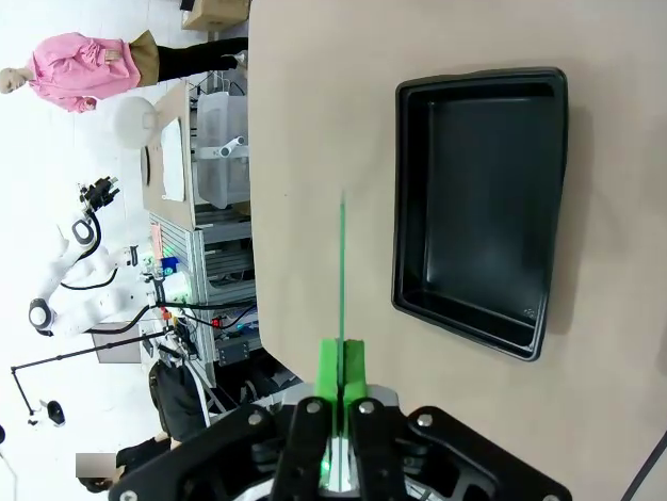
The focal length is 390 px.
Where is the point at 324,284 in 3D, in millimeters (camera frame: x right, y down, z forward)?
(-11, 41, 463)

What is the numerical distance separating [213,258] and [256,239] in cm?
162.1

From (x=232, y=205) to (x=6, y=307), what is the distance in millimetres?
1949

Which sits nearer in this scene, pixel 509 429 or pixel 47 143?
pixel 509 429

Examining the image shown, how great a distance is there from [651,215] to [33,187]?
3034 millimetres

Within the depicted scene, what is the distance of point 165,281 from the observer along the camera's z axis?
1.495 meters

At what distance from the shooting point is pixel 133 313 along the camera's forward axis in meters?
1.422

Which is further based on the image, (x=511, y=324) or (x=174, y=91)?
(x=174, y=91)

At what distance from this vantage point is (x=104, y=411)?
7.807ft

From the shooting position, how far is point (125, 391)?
2489 millimetres

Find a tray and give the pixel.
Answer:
(481, 206)

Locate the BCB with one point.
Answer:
(342, 260)

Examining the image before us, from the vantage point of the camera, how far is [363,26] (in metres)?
0.338

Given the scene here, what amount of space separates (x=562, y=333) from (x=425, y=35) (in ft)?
0.860

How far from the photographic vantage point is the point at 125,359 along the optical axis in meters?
2.468

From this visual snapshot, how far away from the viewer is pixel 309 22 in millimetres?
407

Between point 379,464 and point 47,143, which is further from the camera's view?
point 47,143

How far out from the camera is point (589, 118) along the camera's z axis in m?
0.195

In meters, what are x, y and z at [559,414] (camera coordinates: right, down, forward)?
(0.173, 0.124, 0.235)
